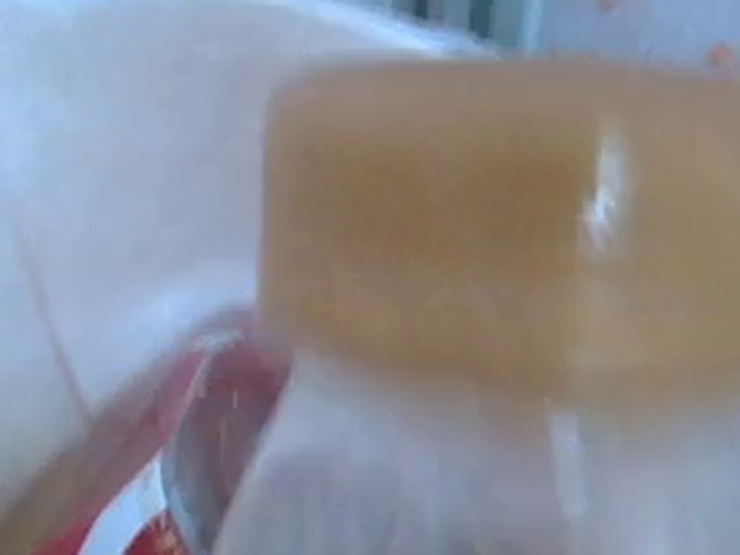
[request] In this picture, how far from the camera is point [537, 295]? (Unit: centimeters) Digits only.
[reply] 12.9
[request] How far does point [531, 246] lie from the point of view of this shot? (Unit: centimeters) Digits only.
[reply] 13.0
[request] How far is point [25, 246] from me, looking through this camera? (Unit: centimeters) Digits only.
[reply] 24.1
[request] Tell me the distance from the viewpoint to point [164, 235]. (Unit: centimeters) Digits only.
[reply] 24.2
[request] Let me know whether point [85, 197] is farther from the camera than 10 cm.
[reply] yes
[request] What's the z-distance of point [156, 246] from the camera? (Unit: centimeters) Digits only.
[reply] 24.4
[request] the depth at point [189, 308]? (Unit: centimeters) Digits only.
[reply] 26.1
